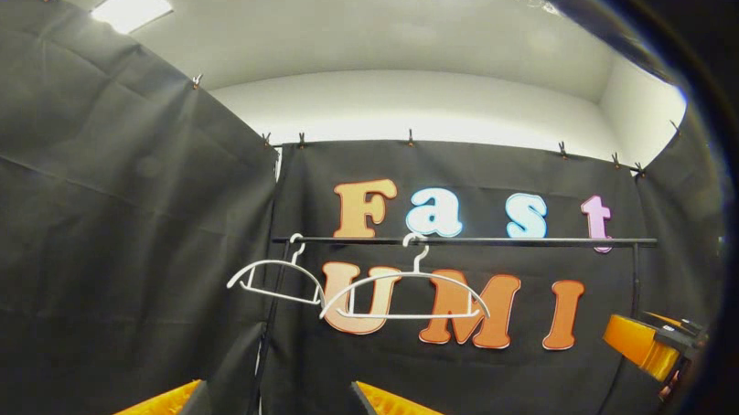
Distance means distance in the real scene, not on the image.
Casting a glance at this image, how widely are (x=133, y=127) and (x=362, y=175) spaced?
0.976 metres

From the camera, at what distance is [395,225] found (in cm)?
120.5

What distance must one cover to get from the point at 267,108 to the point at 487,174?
82.81 inches

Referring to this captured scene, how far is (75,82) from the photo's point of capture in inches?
15.99

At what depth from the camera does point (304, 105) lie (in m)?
2.465

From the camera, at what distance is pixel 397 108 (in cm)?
239.4

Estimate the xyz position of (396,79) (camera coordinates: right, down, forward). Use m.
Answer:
(0.339, -1.378, 2.552)

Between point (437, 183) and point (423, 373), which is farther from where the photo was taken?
point (437, 183)

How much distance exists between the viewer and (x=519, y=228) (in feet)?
3.630

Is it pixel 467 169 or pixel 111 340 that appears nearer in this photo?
pixel 111 340

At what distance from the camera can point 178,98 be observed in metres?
0.846

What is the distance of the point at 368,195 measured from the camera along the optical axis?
51.15 inches

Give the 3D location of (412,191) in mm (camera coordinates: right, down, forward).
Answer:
(192, -81, 1270)

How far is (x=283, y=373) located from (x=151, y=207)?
36.58 inches

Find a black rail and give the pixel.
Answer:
(523, 241)

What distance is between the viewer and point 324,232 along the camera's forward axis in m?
1.248

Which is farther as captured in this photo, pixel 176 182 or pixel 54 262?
pixel 176 182

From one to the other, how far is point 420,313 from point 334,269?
0.407 meters
